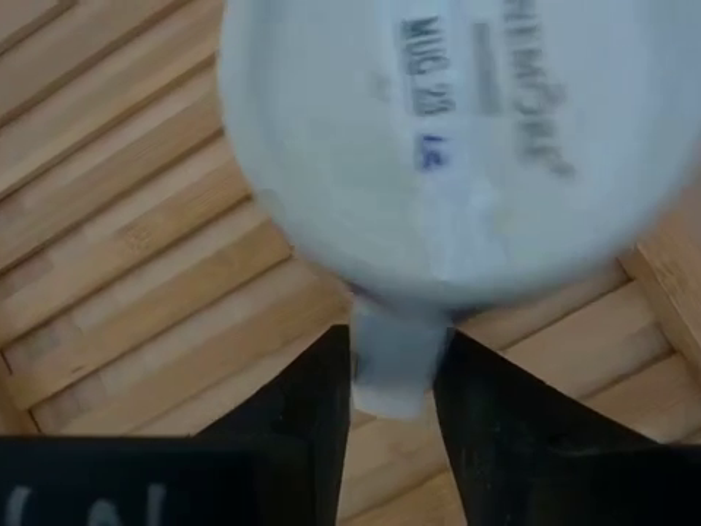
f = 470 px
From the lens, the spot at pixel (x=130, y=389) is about 18.4 centimeters away.
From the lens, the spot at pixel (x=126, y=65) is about 18.9 centimeters away.
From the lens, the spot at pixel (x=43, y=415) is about 18.8 centimeters away.
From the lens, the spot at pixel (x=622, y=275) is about 16.2 centimeters away.
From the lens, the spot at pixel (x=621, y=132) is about 6.8 centimeters away.
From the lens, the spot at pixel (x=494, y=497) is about 7.2 centimeters away.
